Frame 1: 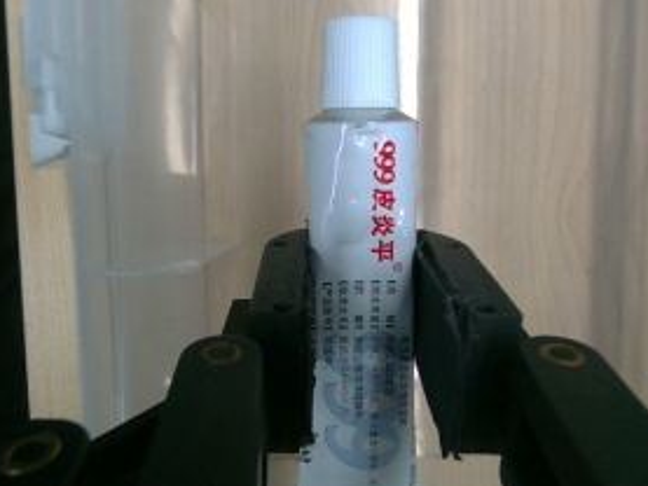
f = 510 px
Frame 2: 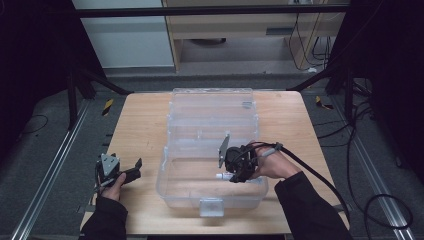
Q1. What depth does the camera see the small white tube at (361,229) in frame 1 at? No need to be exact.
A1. 9 centimeters.

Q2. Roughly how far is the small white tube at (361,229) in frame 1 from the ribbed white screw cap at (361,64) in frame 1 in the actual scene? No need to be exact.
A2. 3 centimeters.

